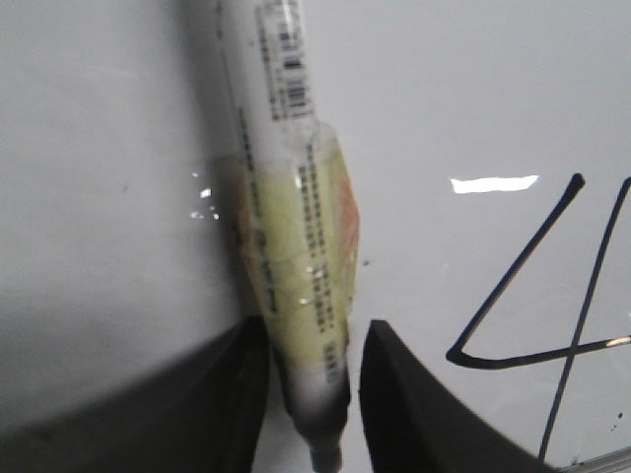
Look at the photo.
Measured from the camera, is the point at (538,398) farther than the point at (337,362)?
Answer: Yes
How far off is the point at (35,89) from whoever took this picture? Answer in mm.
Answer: 101 millimeters
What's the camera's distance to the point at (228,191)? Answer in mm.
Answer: 118 millimeters
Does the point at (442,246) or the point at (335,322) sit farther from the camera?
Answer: The point at (442,246)
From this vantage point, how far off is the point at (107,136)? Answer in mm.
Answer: 108 millimeters
